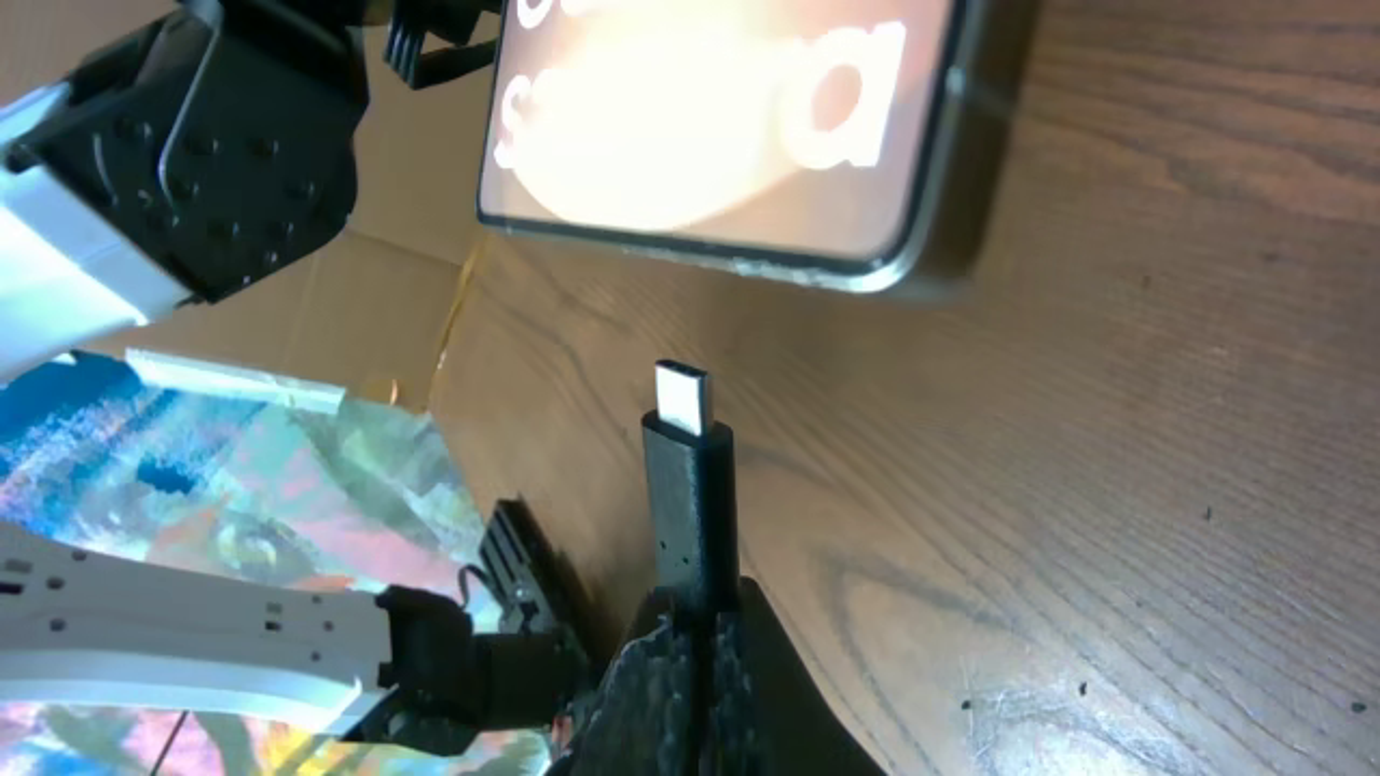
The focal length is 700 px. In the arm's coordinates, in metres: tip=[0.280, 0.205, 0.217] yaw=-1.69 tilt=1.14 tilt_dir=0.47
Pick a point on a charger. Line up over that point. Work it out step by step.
Charger: pixel (695, 507)
Where the gripper would land: (1213, 676)
Offset right in the picture ≈ 0.014 m (measured in the arm's xy plane; from this camera angle, the point appears left of the landing spot)
Offset up in the picture ≈ 0.014 m
Picture right, in the arm's axes = (cos(yaw), sin(yaw)) = (cos(-1.69), sin(-1.69)) = (-0.119, -0.993)
Picture up, in the arm's axes = (-sin(yaw), cos(yaw)) = (0.993, -0.119)
Move = offset right · picture right + offset up · picture up = 0.014 · (-0.119, -0.993) + 0.014 · (0.993, -0.119) = (0.012, -0.016) m
Target = tip + move = (0.280, 0.205) + (0.012, -0.016) = (0.292, 0.189) m
Length of the move = √(0.012² + (-0.016)²) = 0.02000 m
Lined up already (within 0.02 m)? 0.02000 ≥ 0.02, so no
